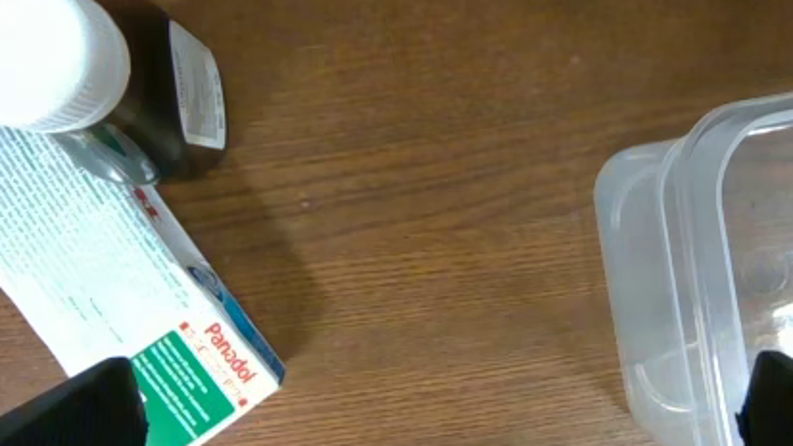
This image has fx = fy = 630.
Relative to where the jaws point in the wrist view, the white cap is 0.039 m up.
To be in line with the white cap, the fingertips should slide 0.079 m left.
The gripper's remaining advance to be level with the white cap is 0.044 m.
